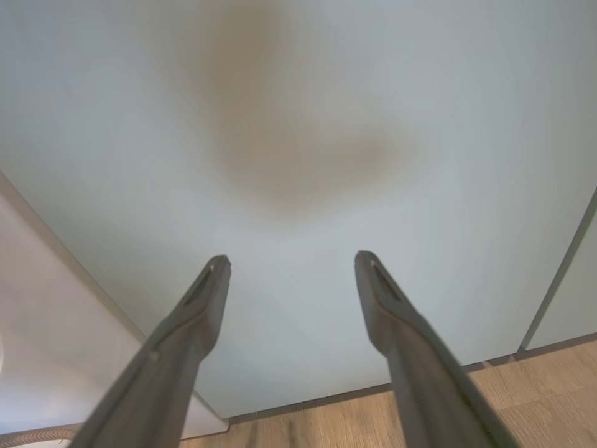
lens-to-point (311, 109) distance = 0.18 metres
measured depth of point (554, 205) = 0.25 metres
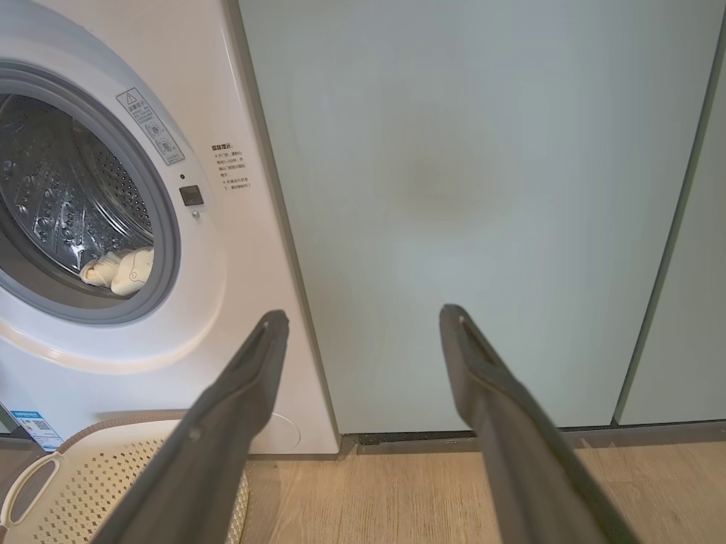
lens-to-point (721, 88) distance = 0.32 metres
measured depth of point (661, 294) = 0.43 metres
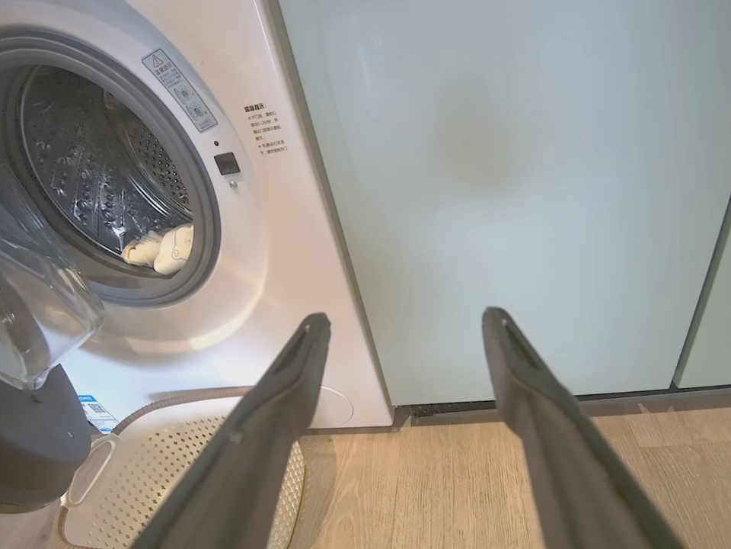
lens-to-point (303, 210) distance = 0.42 metres
measured depth of point (382, 367) = 0.54 metres
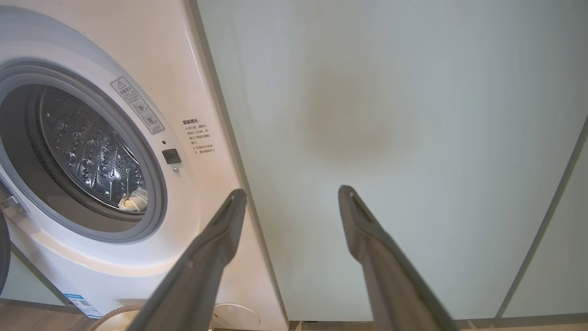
lens-to-point (117, 32) distance = 0.23 metres
measured depth of point (101, 208) = 0.48 metres
